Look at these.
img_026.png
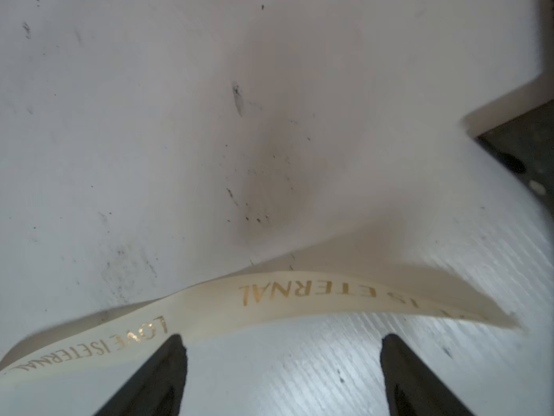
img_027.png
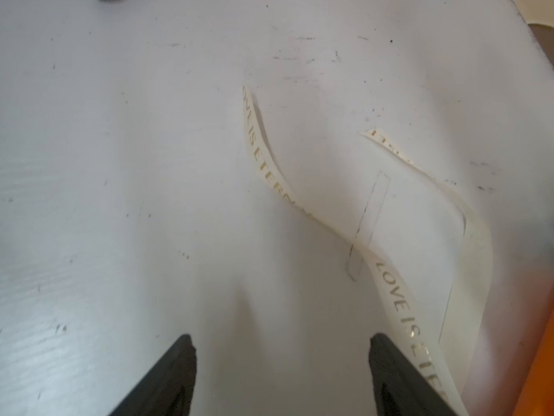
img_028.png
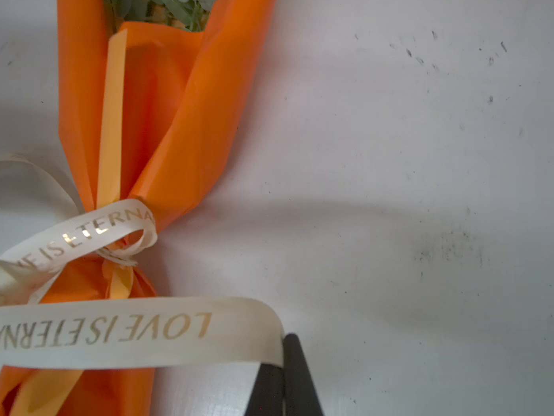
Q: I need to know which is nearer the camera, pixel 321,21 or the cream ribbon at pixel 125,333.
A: The cream ribbon at pixel 125,333 is closer.
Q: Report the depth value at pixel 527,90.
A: Somewhere near 25.3 cm.
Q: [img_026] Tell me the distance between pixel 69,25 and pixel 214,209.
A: They're about 12.7 cm apart.
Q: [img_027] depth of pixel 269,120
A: Depth: 20.0 cm.
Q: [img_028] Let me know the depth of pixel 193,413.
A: 20.4 cm from the camera.
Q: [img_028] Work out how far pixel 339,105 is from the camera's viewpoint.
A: 26.3 cm or so.
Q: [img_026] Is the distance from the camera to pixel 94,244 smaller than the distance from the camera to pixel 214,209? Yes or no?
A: no
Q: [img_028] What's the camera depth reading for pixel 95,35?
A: Close to 22.6 cm.
